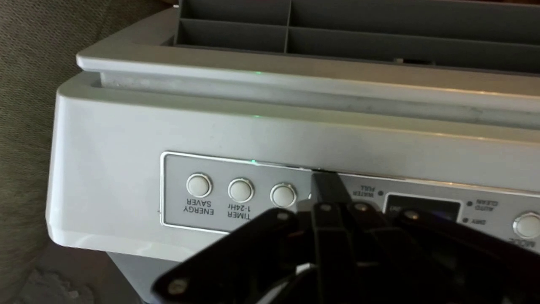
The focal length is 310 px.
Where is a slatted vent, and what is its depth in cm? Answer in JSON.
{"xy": [358, 38], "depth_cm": 21.5}
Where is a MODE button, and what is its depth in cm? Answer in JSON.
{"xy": [528, 224], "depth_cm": 17.2}
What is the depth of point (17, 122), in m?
0.35
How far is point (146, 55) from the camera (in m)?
0.19
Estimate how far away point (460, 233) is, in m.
0.11
